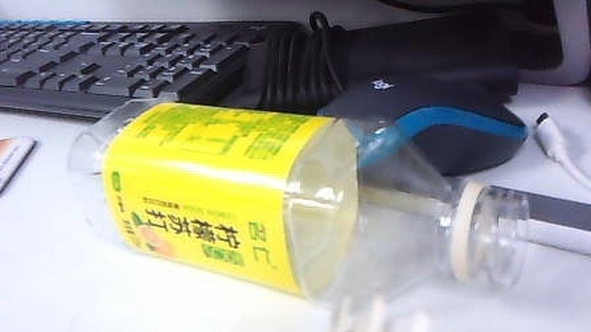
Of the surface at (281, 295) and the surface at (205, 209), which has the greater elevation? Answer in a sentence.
It's the surface at (205, 209).
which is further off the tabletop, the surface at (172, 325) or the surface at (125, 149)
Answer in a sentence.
It's the surface at (125, 149).
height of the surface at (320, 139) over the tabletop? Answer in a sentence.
It's 0.058 m up.
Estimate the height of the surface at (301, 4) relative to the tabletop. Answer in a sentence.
It's 0.034 m up.
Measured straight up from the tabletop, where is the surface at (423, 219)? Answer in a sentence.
Its height is 0.038 m.
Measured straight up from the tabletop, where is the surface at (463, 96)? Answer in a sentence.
It's 0.036 m up.
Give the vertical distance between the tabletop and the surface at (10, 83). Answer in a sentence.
It's 0.025 m up.
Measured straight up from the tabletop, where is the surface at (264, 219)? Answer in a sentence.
Its height is 0.042 m.
